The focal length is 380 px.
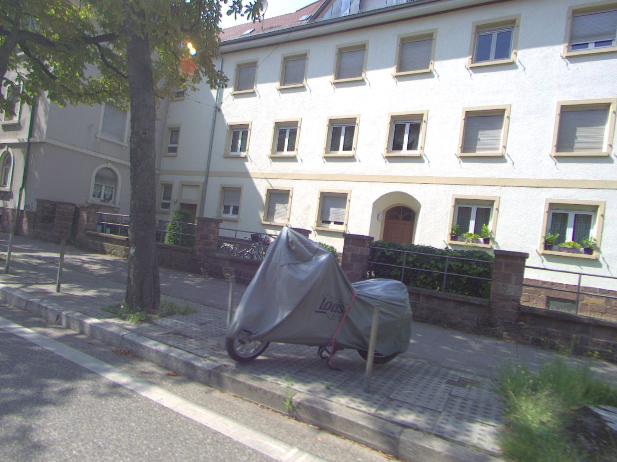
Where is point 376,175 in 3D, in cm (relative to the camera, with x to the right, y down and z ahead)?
(262, -207, 1495)

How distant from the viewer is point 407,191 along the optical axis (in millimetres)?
14328

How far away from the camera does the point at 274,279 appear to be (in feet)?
13.8

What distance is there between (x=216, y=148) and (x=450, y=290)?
1416 cm

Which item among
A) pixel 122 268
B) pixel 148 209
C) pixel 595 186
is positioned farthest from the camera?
pixel 595 186

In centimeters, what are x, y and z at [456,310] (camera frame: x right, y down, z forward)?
(289, 151, 760)

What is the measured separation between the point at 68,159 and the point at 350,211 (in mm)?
12541

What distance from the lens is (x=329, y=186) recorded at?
52.0ft

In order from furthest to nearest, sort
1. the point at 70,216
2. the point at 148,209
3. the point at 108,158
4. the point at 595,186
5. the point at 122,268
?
the point at 108,158
the point at 70,216
the point at 595,186
the point at 122,268
the point at 148,209

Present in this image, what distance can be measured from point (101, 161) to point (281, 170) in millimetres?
8708

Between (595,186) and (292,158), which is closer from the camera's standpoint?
(595,186)

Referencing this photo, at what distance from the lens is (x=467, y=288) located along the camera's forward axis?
26.6 ft

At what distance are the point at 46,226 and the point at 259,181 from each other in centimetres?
893

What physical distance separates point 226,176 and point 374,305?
50.4 feet

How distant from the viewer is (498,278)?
7.35 meters

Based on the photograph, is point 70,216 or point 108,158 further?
point 108,158

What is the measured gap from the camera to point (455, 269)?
8236 millimetres

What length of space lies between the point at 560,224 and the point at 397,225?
17.2 ft

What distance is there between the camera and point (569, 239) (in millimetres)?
12100

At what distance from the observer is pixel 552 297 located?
1198 cm

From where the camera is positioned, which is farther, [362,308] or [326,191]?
[326,191]

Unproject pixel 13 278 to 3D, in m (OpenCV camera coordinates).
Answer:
(-5.73, 0.89, 7.11)

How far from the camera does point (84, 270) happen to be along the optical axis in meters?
9.09
